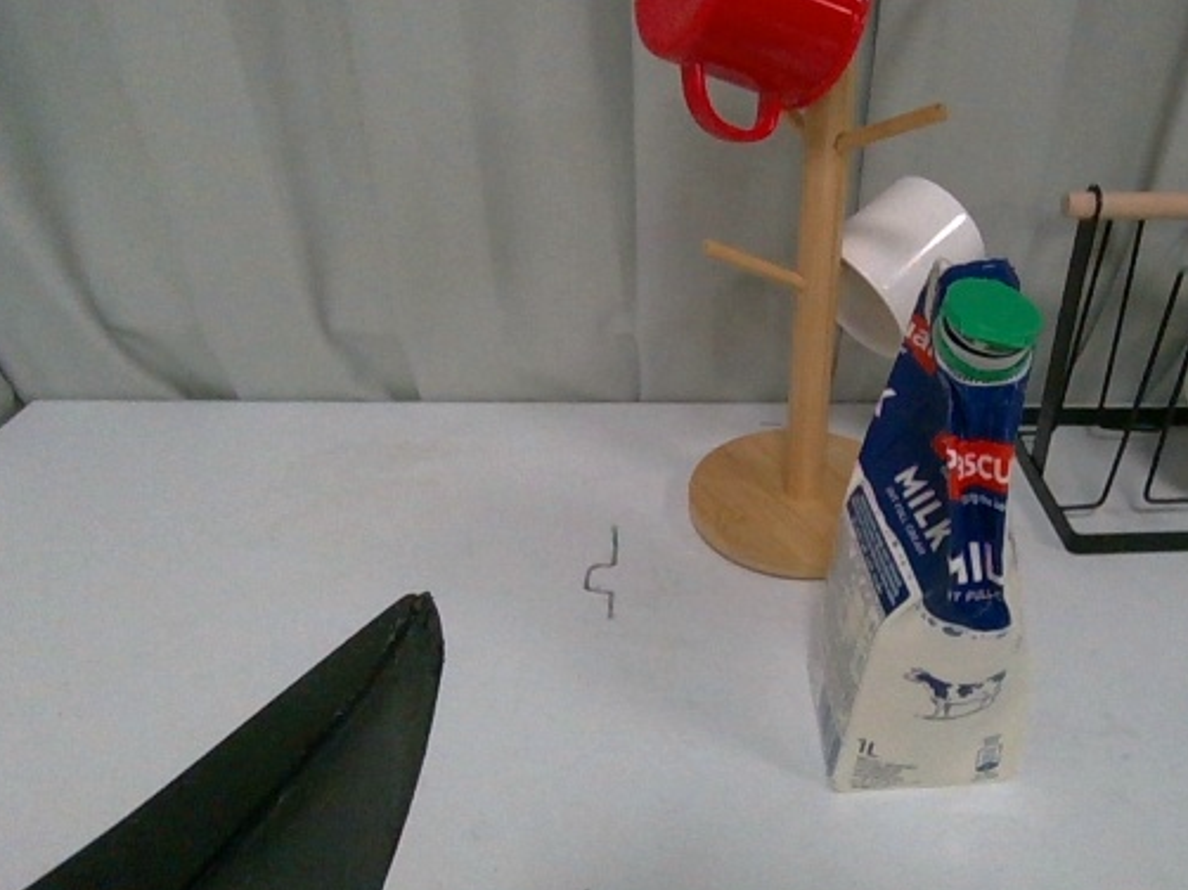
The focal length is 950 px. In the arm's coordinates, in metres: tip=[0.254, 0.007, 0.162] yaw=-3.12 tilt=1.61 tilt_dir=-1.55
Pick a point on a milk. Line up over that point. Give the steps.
Milk: at (926, 581)
Where the gripper would land: below the picture
Gap right in the picture ≈ 0.064 m
Gap up in the picture ≈ 0.170 m
Picture right, in the arm's axes = (cos(yaw), sin(yaw)) = (cos(-3.12), sin(-3.12)) = (-1.000, -0.022)
Picture up, in the arm's axes = (-sin(yaw), cos(yaw)) = (0.022, -1.000)
Move = gap right × picture right + gap up × picture up = 0.064 × (-1.000, -0.022) + 0.170 × (0.022, -1.000) = (-0.060, -0.171) m
New position = tip + move = (0.254, 0.007) + (-0.060, -0.171) = (0.194, -0.164) m
Length of the move = √((-0.060)² + (-0.171)²) = 0.181 m
Already lined up (within 0.02 m)? 0.181 ≥ 0.02, so no
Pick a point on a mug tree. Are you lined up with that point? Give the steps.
Mug tree: at (808, 297)
Where the gripper would land: below the picture
Gap right in the picture ≈ 0.037 m
Gap up in the picture ≈ 0.347 m
Picture right, in the arm's axes = (cos(yaw), sin(yaw)) = (cos(-3.12), sin(-3.12)) = (-1.000, -0.022)
Picture up, in the arm's axes = (-sin(yaw), cos(yaw)) = (0.022, -1.000)
Move = gap right × picture right + gap up × picture up = 0.037 × (-1.000, -0.022) + 0.347 × (0.022, -1.000) = (-0.029, -0.348) m
New position = tip + move = (0.254, 0.007) + (-0.029, -0.348) = (0.225, -0.341) m
Length of the move = √((-0.029)² + (-0.348)²) = 0.349 m
Lined up (within 0.02 m)? 0.349 ≥ 0.02, so no
